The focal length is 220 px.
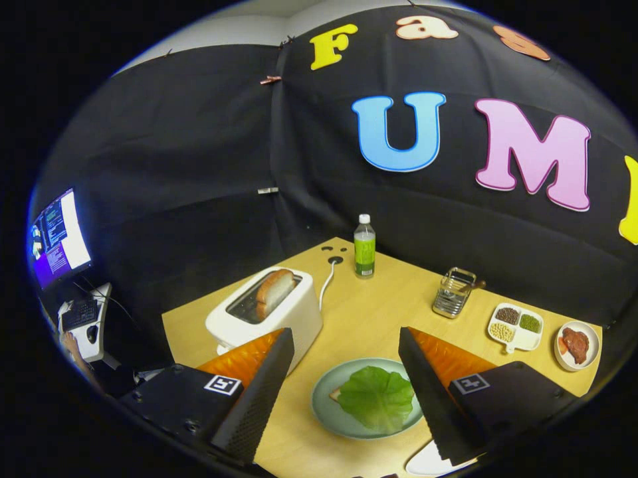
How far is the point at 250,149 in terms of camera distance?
922mm

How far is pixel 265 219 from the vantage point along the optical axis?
3.531ft

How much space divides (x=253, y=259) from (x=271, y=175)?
0.489 metres

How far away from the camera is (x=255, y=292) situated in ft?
1.182

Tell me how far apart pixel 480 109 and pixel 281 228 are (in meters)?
1.052

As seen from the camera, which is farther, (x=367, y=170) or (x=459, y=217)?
(x=367, y=170)

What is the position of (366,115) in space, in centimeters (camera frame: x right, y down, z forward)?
(14.0, -47.9, 60.6)

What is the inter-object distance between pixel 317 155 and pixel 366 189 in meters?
0.293

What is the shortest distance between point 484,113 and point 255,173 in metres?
0.957

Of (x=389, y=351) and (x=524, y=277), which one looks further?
(x=524, y=277)

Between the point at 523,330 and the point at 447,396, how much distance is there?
487 millimetres

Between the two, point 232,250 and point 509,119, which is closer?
point 509,119

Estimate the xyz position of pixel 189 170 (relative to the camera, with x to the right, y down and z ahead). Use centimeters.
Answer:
(-56.1, -33.4, 76.6)

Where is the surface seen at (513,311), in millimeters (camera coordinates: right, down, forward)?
(470, 203, 346)

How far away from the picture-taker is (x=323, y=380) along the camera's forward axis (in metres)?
0.295

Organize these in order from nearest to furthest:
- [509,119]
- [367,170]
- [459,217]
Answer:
[509,119] → [459,217] → [367,170]

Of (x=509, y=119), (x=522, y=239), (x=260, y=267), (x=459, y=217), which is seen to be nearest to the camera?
(x=509, y=119)

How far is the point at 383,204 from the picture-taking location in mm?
706

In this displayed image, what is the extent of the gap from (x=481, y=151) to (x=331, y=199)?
0.615 meters

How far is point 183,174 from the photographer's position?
0.753 m

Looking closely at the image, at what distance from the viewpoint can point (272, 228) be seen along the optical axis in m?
1.114

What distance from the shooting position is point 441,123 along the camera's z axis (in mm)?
443

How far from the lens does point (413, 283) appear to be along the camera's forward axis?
0.568m
